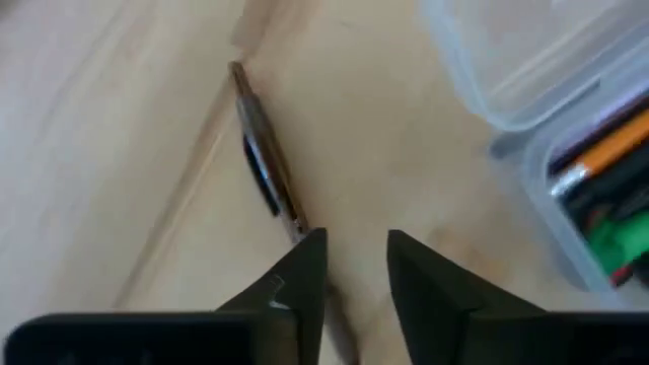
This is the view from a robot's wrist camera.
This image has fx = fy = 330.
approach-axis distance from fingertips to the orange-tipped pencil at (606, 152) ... 33 mm
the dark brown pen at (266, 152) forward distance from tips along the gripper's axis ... 34 mm
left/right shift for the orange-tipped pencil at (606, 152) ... right 103 mm
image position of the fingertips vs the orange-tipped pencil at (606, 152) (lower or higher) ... lower
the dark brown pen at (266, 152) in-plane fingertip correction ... left 35 mm, then up 22 mm
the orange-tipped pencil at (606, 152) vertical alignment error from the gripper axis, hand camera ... up 23 mm
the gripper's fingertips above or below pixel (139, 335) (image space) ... above
